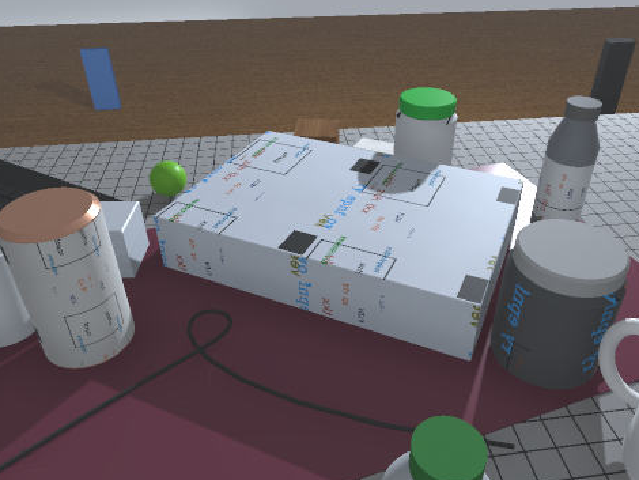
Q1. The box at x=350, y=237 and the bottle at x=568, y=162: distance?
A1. The distance is about 221 millimeters.

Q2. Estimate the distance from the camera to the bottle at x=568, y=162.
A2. Approximately 500 millimeters.

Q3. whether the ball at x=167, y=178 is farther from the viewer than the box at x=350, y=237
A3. yes

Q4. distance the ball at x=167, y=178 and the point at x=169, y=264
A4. Roughly 127 millimeters.

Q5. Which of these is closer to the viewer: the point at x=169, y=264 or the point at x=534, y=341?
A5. I'd say the point at x=534, y=341.

